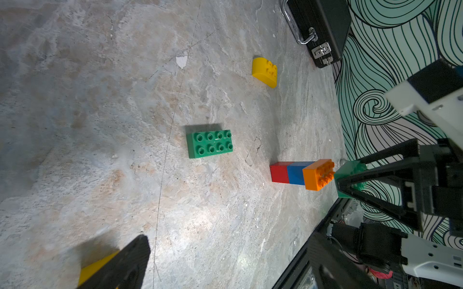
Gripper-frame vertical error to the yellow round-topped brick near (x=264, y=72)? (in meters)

Up by 0.068 m.

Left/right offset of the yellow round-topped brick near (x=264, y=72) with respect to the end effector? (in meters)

Right by 0.069 m.

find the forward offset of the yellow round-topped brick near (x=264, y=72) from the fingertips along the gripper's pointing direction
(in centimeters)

About 27.2 cm.

